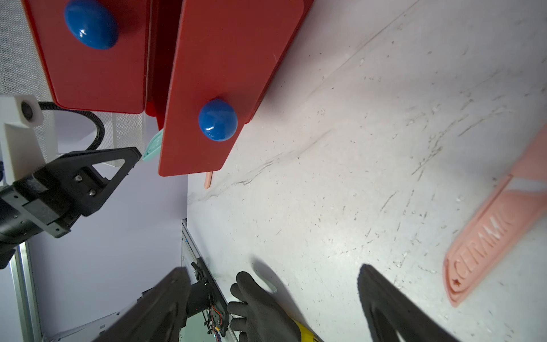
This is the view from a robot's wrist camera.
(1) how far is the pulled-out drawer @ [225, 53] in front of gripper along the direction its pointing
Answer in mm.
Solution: Approximately 90mm.
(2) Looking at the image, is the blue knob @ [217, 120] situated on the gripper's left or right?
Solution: My answer: left.
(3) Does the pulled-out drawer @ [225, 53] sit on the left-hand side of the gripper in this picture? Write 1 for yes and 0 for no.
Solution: 1
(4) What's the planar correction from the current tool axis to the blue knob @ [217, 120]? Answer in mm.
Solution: It's 43mm left and 50mm up in the gripper's frame.
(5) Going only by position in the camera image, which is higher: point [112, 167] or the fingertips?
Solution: In the camera image, point [112, 167] appears higher than the fingertips.
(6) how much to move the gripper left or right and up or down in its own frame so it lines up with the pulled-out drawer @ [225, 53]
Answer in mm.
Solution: Shift 33mm left and 94mm up.
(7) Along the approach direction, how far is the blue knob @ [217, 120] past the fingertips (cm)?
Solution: 9.1cm or so.
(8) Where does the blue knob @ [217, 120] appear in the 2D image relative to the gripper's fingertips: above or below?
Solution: The blue knob @ [217, 120] appears above the gripper's fingertips in the 2D image.
